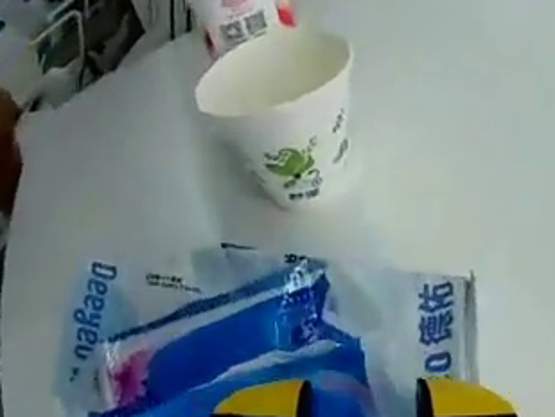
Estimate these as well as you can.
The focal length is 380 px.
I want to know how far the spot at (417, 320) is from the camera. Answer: 14.6 cm
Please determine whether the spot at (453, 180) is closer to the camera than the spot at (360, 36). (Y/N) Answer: Y
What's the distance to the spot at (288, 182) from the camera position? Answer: 18.9 cm
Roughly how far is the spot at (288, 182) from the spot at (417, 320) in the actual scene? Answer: 9.1 cm
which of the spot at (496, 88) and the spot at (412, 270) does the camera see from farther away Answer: the spot at (496, 88)
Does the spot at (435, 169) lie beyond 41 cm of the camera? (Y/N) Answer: N
